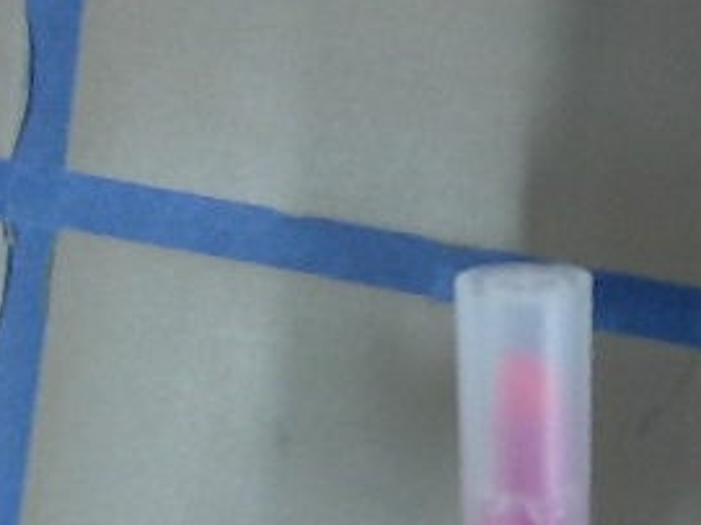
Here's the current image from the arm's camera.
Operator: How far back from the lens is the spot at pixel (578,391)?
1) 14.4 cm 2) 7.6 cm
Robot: 1) 14.4 cm
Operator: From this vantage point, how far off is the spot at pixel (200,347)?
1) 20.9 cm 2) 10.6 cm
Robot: 1) 20.9 cm
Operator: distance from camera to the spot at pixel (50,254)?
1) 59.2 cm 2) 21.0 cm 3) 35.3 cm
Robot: 2) 21.0 cm
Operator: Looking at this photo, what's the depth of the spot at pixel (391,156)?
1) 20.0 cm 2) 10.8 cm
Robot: 1) 20.0 cm
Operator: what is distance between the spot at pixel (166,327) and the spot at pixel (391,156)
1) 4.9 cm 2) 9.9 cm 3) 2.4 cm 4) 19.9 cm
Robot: 1) 4.9 cm
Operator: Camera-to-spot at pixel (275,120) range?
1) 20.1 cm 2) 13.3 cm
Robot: 1) 20.1 cm
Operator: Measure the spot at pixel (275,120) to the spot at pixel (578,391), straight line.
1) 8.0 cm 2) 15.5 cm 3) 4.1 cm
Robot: 1) 8.0 cm
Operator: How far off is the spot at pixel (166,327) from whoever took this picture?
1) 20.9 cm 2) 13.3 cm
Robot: 1) 20.9 cm
